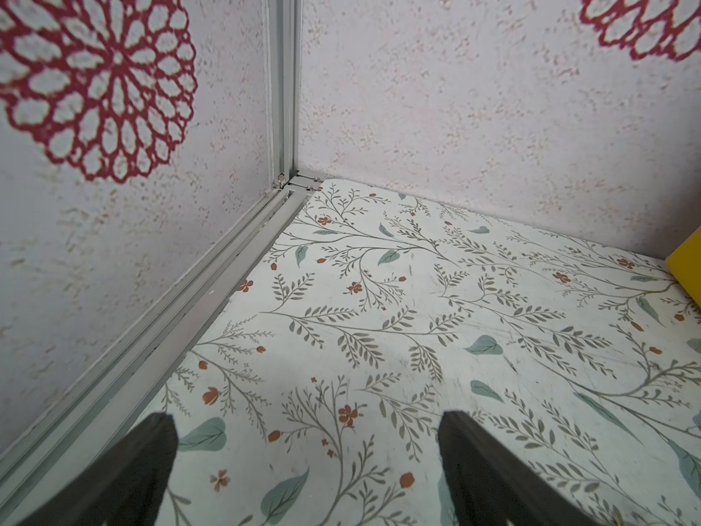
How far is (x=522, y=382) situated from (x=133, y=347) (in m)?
0.316

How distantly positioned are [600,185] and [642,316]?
0.526 ft

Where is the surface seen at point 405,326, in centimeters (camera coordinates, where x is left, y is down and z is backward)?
(-4.6, 5.1, -26.2)

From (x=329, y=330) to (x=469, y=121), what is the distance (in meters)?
0.306

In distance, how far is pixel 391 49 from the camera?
0.359 m

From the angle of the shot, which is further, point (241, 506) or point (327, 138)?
point (327, 138)

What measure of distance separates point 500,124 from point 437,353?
0.285 metres

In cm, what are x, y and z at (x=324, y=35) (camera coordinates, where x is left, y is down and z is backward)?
(3.4, -26.9, -36.8)

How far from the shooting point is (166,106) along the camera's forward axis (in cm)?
24.4

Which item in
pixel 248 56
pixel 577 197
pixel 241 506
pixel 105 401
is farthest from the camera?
pixel 577 197

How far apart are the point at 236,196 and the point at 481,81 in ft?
1.054

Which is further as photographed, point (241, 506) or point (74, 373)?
point (74, 373)

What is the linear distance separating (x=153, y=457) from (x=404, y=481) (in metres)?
0.154

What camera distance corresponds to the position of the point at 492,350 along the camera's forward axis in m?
0.258

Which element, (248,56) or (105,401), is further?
(248,56)

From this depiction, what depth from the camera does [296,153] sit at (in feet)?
1.547

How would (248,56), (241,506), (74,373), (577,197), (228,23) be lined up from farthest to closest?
(577,197), (248,56), (228,23), (74,373), (241,506)

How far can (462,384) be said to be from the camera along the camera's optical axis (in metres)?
0.232

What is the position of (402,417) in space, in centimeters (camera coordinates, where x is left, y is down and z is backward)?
(-3.4, 9.9, -20.7)

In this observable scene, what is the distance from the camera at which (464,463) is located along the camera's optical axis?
0.286 feet

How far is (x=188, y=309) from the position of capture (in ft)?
0.862

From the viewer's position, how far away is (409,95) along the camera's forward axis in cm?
38.3

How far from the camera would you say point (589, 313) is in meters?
0.304
